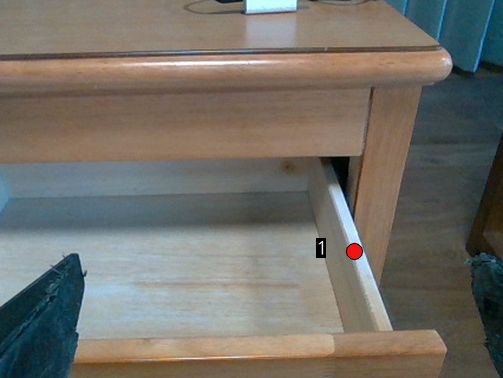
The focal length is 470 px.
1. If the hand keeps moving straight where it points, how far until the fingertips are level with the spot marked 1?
185 mm
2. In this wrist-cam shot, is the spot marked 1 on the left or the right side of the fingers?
right
